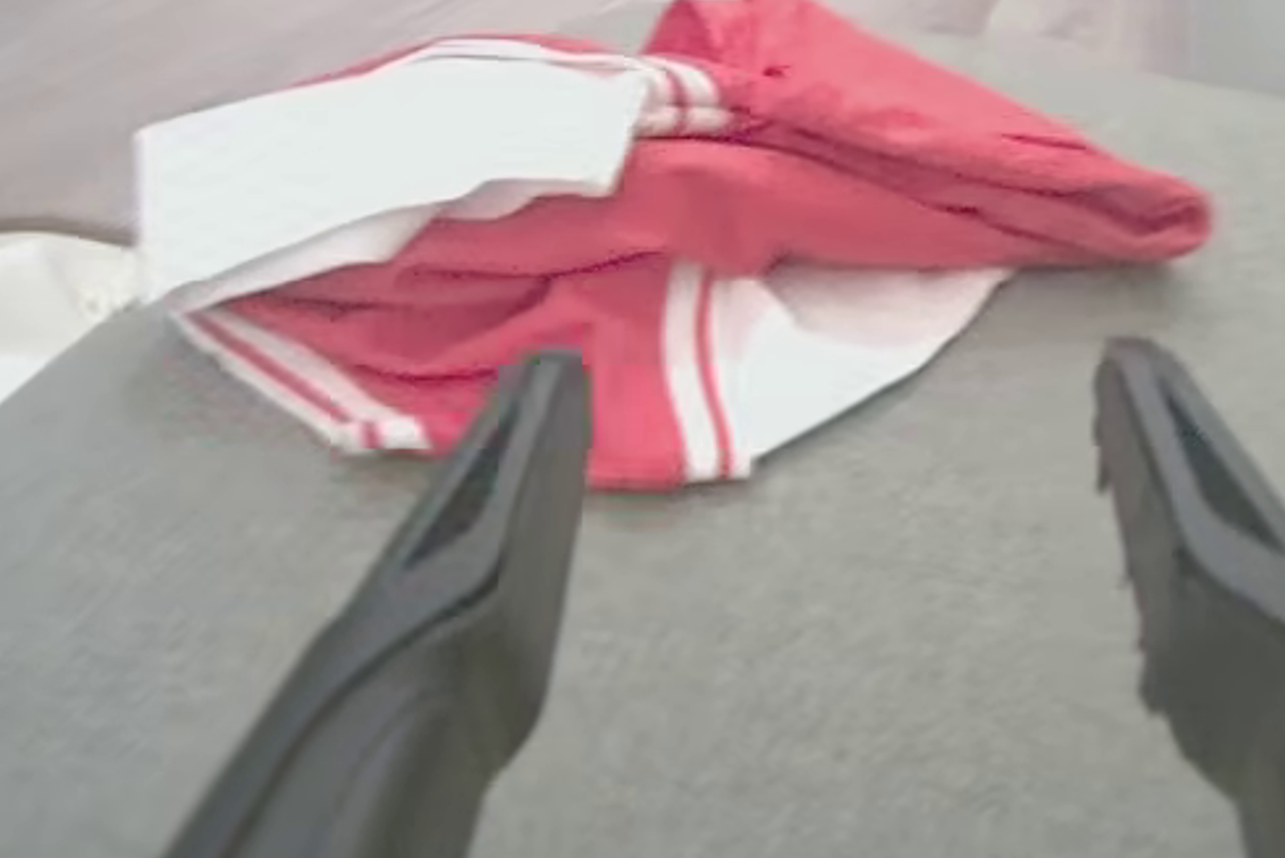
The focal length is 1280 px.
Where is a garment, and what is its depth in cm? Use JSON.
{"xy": [735, 208], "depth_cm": 31.9}
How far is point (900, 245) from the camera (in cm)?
33.9
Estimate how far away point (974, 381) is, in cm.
31.8
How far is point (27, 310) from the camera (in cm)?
74.0
